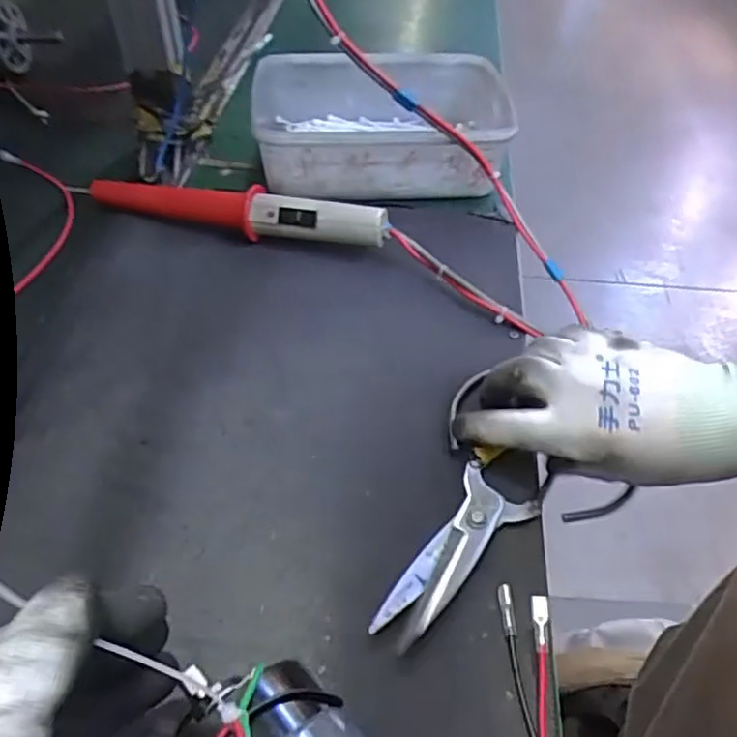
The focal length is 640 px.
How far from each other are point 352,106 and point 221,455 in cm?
42.2

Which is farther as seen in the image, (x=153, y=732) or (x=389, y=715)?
(x=389, y=715)

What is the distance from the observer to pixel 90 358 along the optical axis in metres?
0.44

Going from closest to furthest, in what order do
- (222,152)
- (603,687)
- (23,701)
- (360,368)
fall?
1. (23,701)
2. (603,687)
3. (360,368)
4. (222,152)

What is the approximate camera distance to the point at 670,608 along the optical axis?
107.7 centimetres

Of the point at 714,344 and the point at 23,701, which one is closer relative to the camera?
the point at 23,701

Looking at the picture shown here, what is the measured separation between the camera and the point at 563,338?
38.1 cm

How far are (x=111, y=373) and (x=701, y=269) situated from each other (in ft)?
5.67

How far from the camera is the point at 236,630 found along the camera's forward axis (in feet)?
1.05

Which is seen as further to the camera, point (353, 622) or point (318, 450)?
point (318, 450)

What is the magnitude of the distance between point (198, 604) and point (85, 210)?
0.37 m

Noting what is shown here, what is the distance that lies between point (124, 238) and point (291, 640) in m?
0.36

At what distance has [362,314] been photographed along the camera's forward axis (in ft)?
1.55

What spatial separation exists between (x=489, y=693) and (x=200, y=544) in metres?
0.17

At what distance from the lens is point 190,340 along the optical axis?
1.498 feet

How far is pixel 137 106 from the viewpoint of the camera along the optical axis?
0.58 meters

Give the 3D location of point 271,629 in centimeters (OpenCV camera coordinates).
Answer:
(-4.9, 13.0, 32.1)

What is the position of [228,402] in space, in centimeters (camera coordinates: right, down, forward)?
(-9.0, 2.2, 41.5)

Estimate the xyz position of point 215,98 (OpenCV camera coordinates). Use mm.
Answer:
(-178, -313, 744)

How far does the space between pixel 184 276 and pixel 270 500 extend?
8.36 inches

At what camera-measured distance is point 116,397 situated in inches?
16.63

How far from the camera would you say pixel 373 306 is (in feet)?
1.58

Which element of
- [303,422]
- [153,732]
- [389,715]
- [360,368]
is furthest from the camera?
[360,368]
